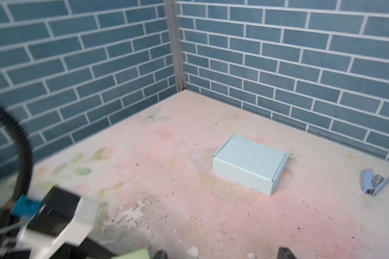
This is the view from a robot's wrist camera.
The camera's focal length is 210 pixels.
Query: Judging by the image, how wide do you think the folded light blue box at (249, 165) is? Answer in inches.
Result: 4.1 inches or so.
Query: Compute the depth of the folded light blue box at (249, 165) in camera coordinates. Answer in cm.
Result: About 46.2 centimetres.
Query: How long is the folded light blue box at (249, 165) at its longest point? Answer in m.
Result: I'd say 0.151 metres.
